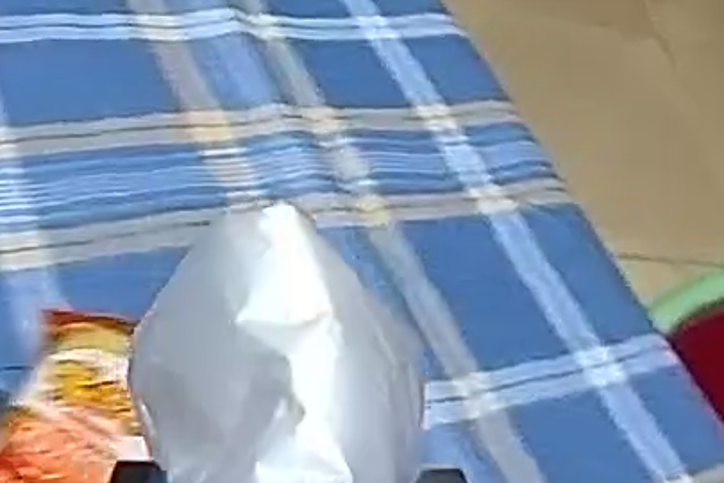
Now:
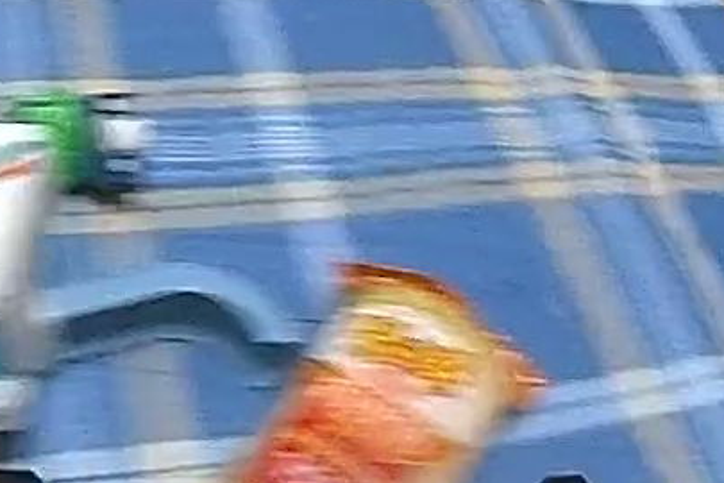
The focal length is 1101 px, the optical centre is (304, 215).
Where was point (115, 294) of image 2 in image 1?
out of view
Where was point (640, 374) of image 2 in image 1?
hidden
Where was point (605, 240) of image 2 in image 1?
hidden
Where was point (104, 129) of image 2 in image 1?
out of view
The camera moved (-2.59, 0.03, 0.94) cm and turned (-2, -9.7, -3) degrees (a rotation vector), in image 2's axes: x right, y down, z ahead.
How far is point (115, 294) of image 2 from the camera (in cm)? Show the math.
In image 1: out of view, so can't triangulate
Estimated depth: about 21.7 cm
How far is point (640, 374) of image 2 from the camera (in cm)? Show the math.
In image 1: hidden, so can't triangulate
Estimated depth: about 25.9 cm
